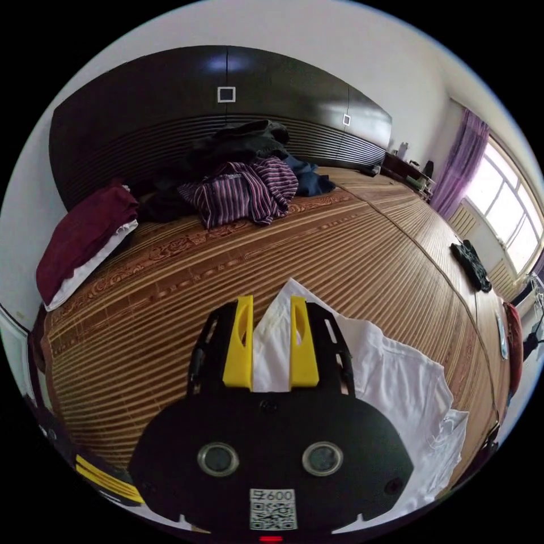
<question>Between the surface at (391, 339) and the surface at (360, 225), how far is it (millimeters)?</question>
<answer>361 mm</answer>
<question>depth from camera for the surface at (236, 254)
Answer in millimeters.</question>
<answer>337 mm</answer>
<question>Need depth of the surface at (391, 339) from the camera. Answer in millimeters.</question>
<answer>255 mm</answer>
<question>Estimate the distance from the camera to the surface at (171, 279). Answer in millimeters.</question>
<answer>285 mm</answer>
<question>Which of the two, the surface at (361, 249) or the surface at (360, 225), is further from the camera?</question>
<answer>the surface at (360, 225)</answer>
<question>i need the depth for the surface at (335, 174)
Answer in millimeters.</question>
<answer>799 mm</answer>
